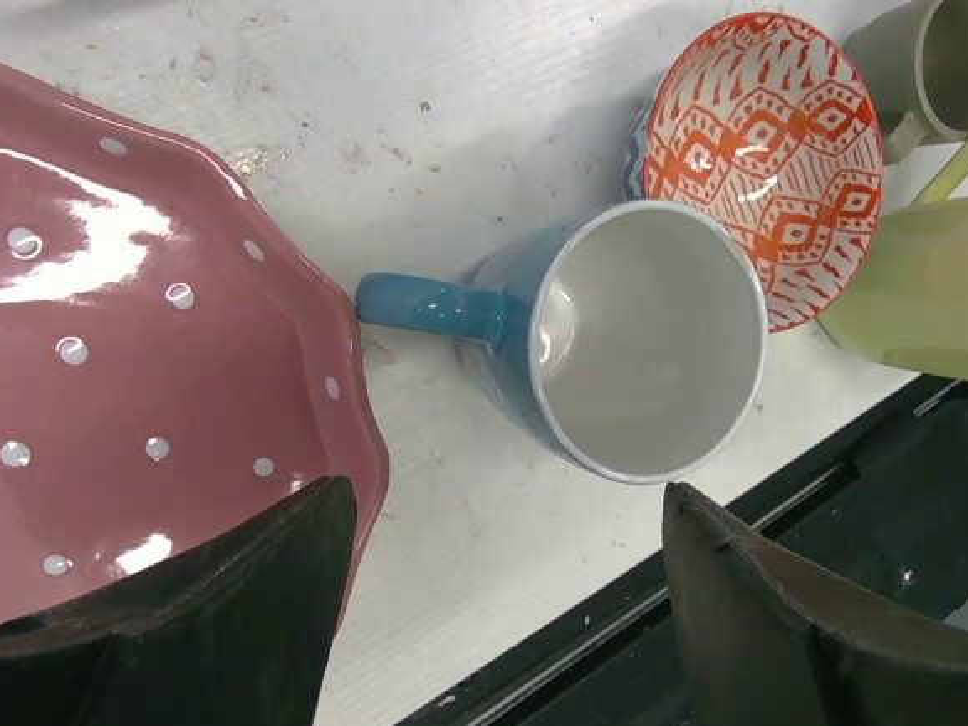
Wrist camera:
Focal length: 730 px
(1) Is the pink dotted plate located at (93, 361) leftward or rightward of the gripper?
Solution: Left.
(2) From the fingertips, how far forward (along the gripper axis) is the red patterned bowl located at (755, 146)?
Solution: 21.3 centimetres.
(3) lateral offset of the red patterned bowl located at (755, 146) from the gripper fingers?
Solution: 10.2 centimetres to the right.
